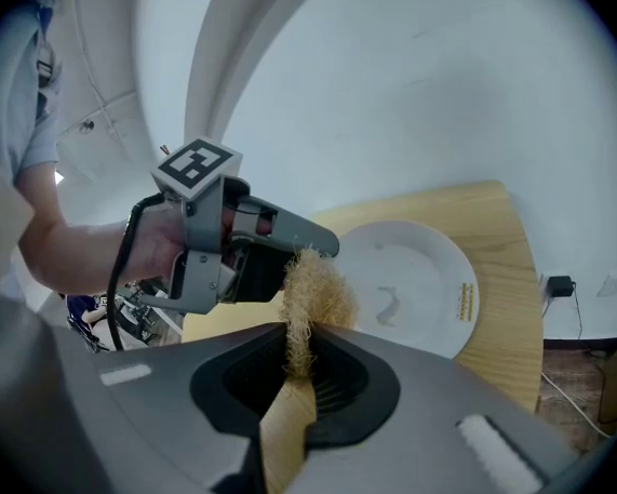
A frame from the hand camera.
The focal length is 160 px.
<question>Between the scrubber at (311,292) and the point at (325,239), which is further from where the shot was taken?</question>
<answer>The point at (325,239).</answer>
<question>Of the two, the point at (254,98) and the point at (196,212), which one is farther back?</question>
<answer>The point at (254,98).</answer>
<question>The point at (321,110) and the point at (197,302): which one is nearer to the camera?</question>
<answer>The point at (197,302).</answer>
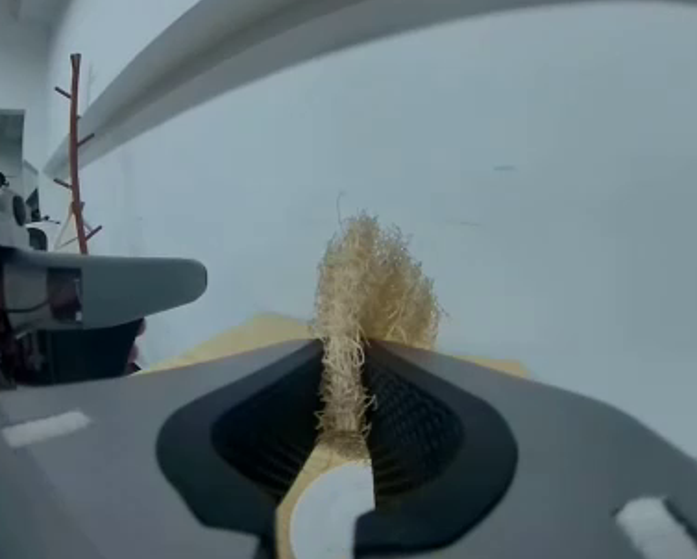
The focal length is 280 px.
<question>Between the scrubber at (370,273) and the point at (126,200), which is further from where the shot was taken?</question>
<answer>The point at (126,200).</answer>
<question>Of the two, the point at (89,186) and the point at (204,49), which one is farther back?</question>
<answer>The point at (89,186).</answer>
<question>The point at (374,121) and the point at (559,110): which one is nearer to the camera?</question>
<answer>The point at (559,110).</answer>
